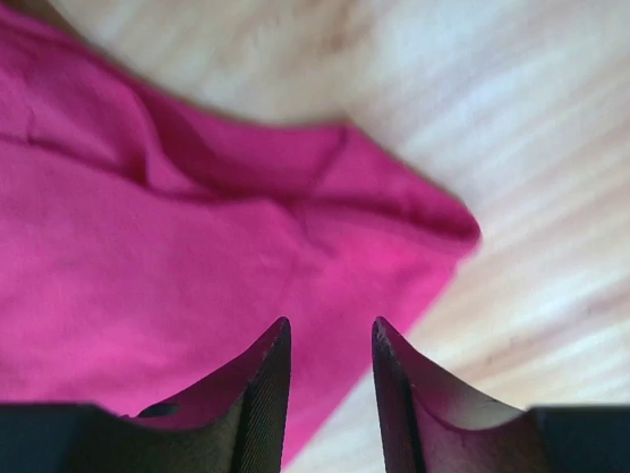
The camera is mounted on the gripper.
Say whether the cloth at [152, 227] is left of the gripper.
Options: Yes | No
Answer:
Yes
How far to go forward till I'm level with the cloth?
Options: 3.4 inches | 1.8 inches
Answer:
1.8 inches
